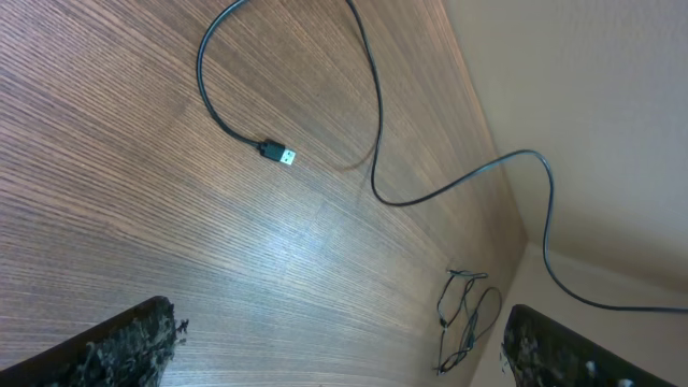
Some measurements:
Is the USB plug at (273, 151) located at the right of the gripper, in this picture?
no
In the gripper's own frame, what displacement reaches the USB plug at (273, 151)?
0.058 m to the left, 0.022 m down, 0.203 m forward
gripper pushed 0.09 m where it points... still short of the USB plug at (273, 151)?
yes
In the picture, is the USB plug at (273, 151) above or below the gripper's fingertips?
above
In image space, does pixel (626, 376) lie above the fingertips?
no
